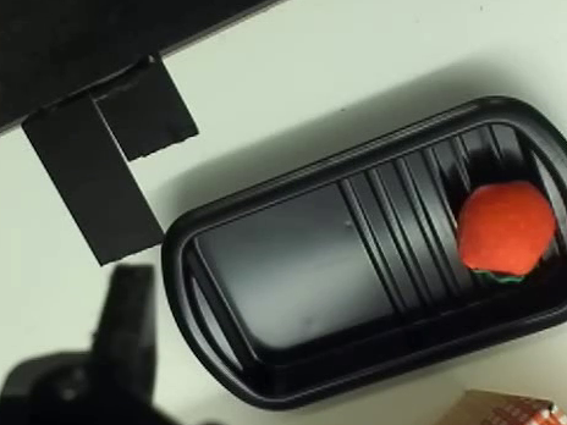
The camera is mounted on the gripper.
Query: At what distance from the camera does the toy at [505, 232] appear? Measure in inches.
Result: 19.9 in
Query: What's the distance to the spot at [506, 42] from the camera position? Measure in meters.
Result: 0.510 m
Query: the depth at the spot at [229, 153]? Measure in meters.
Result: 0.550 m
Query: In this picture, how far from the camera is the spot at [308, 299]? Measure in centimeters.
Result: 59.1 cm
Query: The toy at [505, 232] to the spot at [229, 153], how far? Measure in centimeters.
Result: 16.8 cm
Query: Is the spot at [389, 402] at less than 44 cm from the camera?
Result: No
